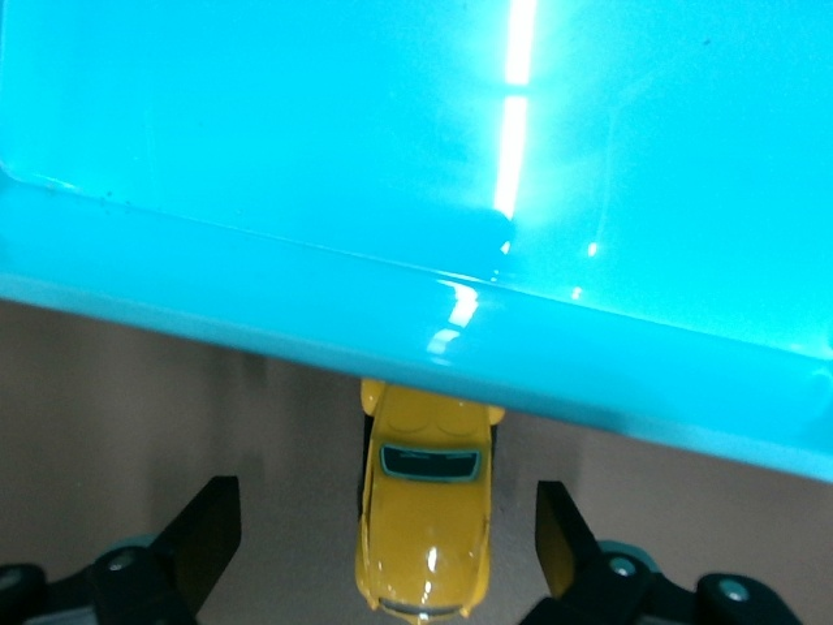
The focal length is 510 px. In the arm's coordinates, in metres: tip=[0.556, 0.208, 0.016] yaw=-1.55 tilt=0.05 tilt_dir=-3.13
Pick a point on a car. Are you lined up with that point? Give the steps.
Car: pixel (430, 442)
Where the gripper would land: (388, 508)
Offset right in the picture ~ 0.014 m
Offset up in the picture ~ 0.025 m
Picture right, in the arm's axes = (cos(yaw), sin(yaw)) = (cos(-1.55), sin(-1.55)) = (0.021, -1.000)
Picture up, in the arm's axes = (-sin(yaw), cos(yaw)) = (1.000, 0.021)
Move = offset right * picture right + offset up * picture up = 0.014 * (0.021, -1.000) + 0.025 * (1.000, 0.021) = (0.025, -0.013) m
Goal = tip + move = (0.556, 0.208) + (0.025, -0.013) = (0.581, 0.195) m
Length of the move = sqrt(0.025**2 + (-0.013)**2) = 0.028 m
Lined up (within 0.02 m)? 0.028 >= 0.02, so no
